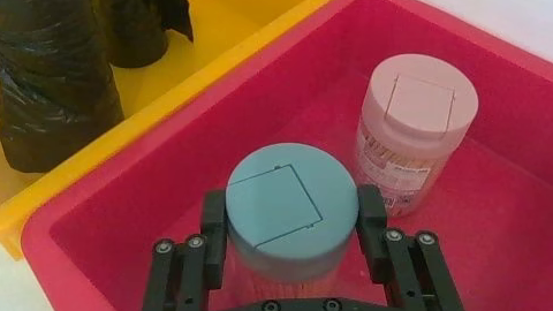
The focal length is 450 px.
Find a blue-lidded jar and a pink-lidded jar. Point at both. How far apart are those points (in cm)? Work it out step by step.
Blue-lidded jar: at (289, 210), depth: about 15.9 cm
Pink-lidded jar: at (416, 128), depth: about 19.3 cm
Gap across the image: about 6.2 cm
Depth gap = 19.3 - 15.9 = 3.4 cm
Straight-line distance = sqrt(gap across the image^2 + depth gap^2) = sqrt(6.2^2 + 3.4^2) = 7.1 cm
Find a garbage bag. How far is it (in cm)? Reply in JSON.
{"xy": [43, 48], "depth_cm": 21.2}
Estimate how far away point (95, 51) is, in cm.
23.3
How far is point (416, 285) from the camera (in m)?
0.130
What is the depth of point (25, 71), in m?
0.219
